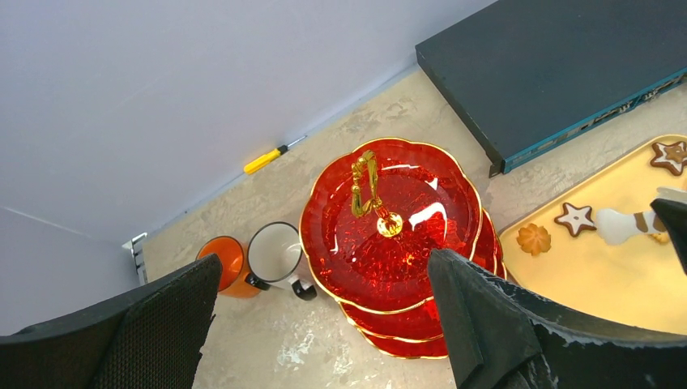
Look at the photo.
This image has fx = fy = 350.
Subtracting the camera distance of the flower-shaped cookie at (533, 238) from that of the gold handle, is the result positive or negative?
Negative.

If this image were projected onto a thin screen and watched from behind the screen, would the gold handle appear to the right or left of the orange mug at (241, 288)?
Left.

If a flashlight at the gold handle were aimed straight at the white mug at (278, 262), which way across the photo would its beam point, left or right?
Left.

In a Ken Burns effect going from the orange mug at (241, 288) to the flower-shaped cookie, does the view drift left or right?
Right.

Assuming the orange mug at (241, 288) and the gold handle were identical in real size, which would cover more pixels, the orange mug at (241, 288) or the gold handle?
The gold handle.

Would cropping away the left half of this picture keep the flower-shaped cookie in view?
Yes.

